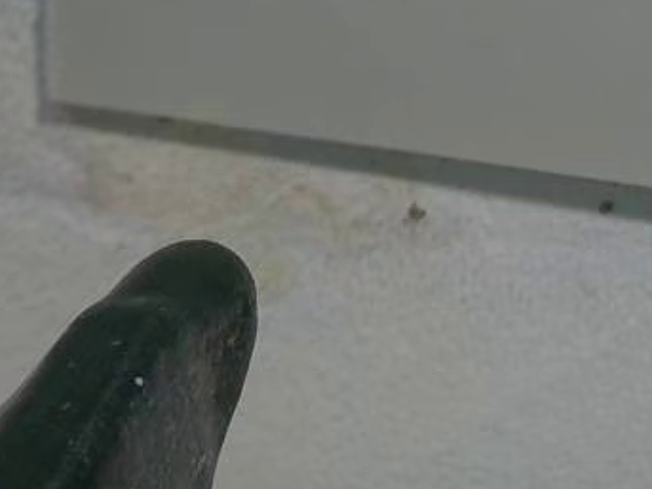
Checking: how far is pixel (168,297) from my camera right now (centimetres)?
8.4 cm
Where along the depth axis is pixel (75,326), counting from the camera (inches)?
3.0 in
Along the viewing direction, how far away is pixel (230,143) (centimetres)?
17.7 cm
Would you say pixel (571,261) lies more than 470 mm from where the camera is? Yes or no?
No
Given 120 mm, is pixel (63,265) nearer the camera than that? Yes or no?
No
